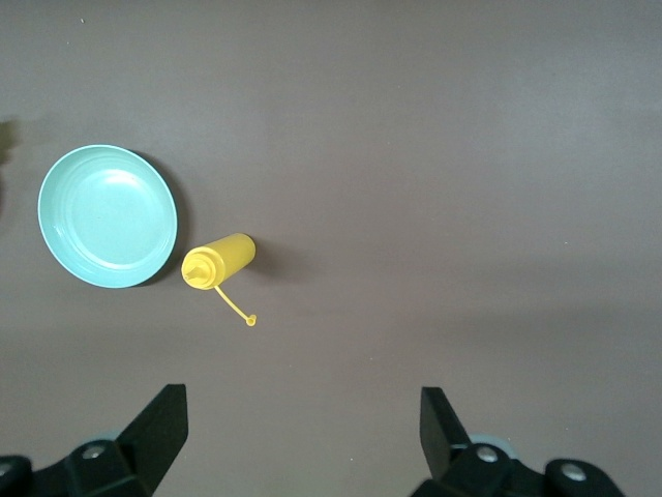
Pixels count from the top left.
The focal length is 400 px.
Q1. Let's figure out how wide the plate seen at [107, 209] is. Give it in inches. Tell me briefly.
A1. 7.8 in wide.

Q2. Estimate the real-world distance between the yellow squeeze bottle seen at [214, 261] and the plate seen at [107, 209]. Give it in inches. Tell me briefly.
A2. About 9.9 in apart.

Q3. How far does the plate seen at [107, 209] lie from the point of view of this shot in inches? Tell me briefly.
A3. The camera is 22.4 in from the plate seen at [107, 209].

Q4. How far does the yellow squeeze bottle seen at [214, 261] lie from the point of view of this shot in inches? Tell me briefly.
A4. I'd say 16.9 in.

